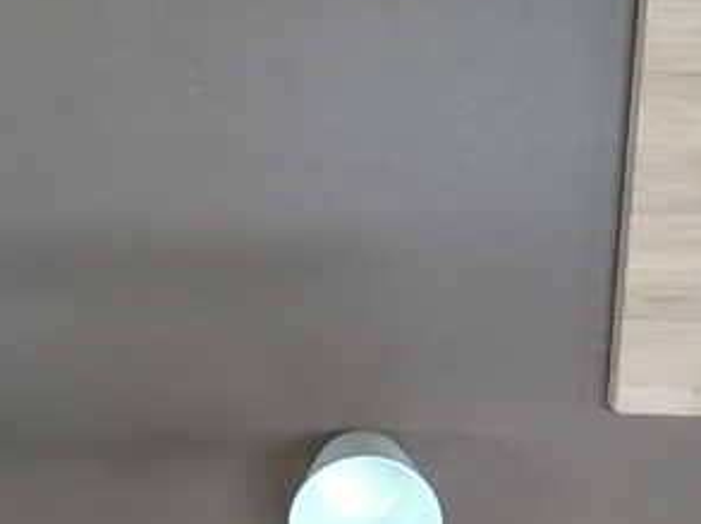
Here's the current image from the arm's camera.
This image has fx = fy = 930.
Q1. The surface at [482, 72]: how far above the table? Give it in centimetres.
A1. 0.0

